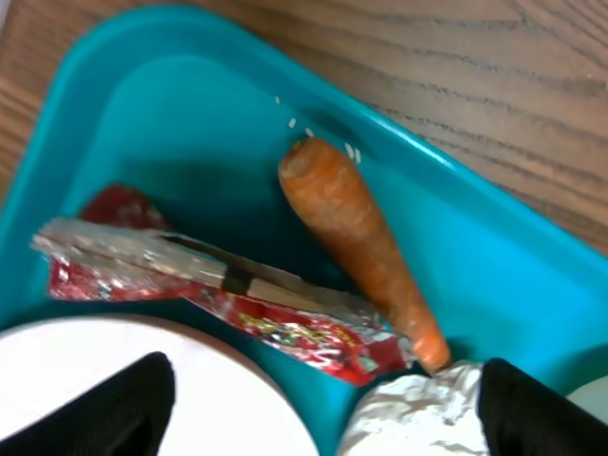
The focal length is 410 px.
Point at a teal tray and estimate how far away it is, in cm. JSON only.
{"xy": [150, 114], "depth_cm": 16.4}
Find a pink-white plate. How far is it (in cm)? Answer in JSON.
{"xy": [29, 374], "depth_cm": 18.8}
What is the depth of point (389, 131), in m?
0.156
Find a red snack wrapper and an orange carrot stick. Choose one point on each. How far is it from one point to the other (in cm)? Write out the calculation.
Red snack wrapper: at (213, 285), depth ≈ 13.8 cm
Orange carrot stick: at (359, 247), depth ≈ 15.5 cm
Offset across the image ≈ 5.2 cm
Depth offset = 15.5 - 13.8 = 1.7 cm
Distance = √(offset across the image² + depth offset²) = √(5.2² + 1.7²) = 5.5 cm
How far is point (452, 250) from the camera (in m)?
0.185
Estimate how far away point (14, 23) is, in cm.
15.8
